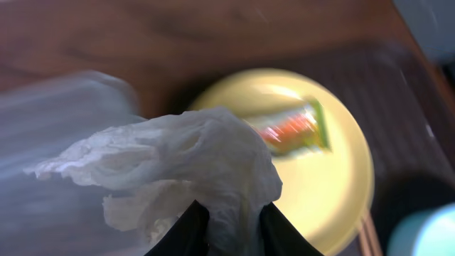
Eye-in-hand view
From the end effector fingertips to the yellow plate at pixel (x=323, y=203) it is 169 millimetres.
